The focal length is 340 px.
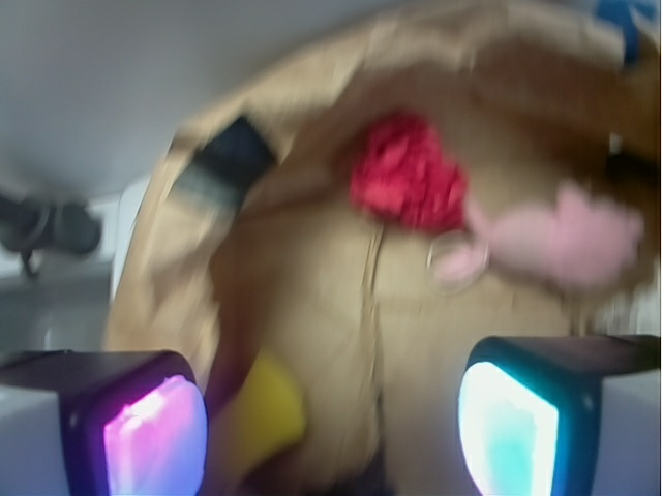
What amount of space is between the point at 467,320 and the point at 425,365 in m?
0.034

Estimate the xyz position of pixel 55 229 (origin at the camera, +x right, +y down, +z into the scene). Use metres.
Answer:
(-0.175, -0.016, 0.219)

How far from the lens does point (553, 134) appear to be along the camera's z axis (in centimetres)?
18.9

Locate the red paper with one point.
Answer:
(409, 172)

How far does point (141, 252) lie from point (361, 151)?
0.136 meters

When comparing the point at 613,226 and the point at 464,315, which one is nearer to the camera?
the point at 613,226

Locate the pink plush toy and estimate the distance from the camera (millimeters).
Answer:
(564,241), 155 millimeters

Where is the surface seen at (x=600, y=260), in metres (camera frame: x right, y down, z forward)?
(0.135, 0.004, 0.152)

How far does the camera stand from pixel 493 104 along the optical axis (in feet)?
0.581

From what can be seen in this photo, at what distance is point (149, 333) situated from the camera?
0.344 ft

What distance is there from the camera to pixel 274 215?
0.709ft

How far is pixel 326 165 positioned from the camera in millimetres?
207

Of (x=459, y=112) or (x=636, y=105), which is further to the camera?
(x=459, y=112)

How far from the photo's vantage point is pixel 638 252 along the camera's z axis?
0.153 metres

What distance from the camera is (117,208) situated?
0.250 m

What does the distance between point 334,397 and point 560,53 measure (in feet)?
0.648

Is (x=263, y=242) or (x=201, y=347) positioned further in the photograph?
(x=263, y=242)

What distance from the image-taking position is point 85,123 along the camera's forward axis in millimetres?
190
